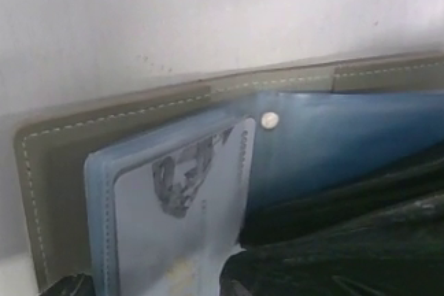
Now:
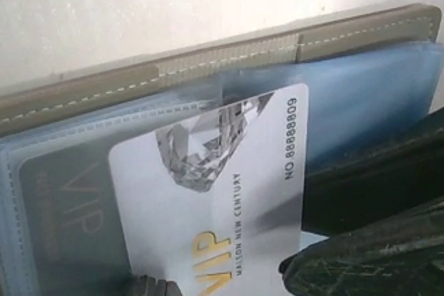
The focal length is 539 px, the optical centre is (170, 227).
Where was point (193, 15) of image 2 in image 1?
[244, 48]
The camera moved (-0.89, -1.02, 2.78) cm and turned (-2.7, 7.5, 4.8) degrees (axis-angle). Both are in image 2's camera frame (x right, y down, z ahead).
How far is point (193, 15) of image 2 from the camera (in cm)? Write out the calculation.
Match in image 1: (244, 48)
Lens distortion: small
Corrected for the turn = (244, 48) rotated by (2.7, -7.5, -4.8) degrees = (157, 18)
Shift in x = 157 - 193 = -36 px
Pixels from centre = 157 - 170 = -13 px
Depth = (focal length * move right - pixels from centre * move ahead) / shift = (539 * (-0.89) - (-13) * 2.78) / (-36) = (-479.71 - (-36.14)) / (-36) = -443.57 / (-36) = 12.3 cm
